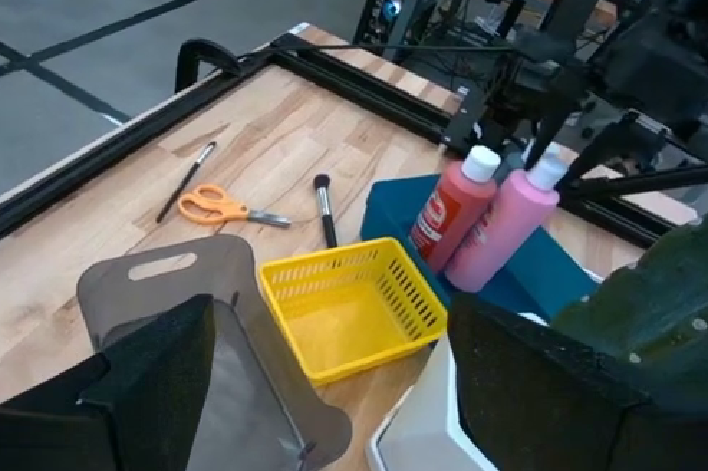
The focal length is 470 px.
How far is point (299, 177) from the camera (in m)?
0.592
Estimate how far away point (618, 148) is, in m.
0.377
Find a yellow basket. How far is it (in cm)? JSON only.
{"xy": [359, 312], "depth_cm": 47.1}
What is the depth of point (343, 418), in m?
0.310
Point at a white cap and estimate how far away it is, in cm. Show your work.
Pixel: (481, 164)
Endpoints: (471, 180), (489, 149)
Apparent size = √((489 − 471)² + (180 − 149)²) = 36 px
Physical size ≈ 3.1 cm
Distance from the camera = focal length × physical size ÷ apparent size = 470 × 3.1 ÷ 36 = 40.5 cm
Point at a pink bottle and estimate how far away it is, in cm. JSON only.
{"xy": [526, 201], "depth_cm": 41.8}
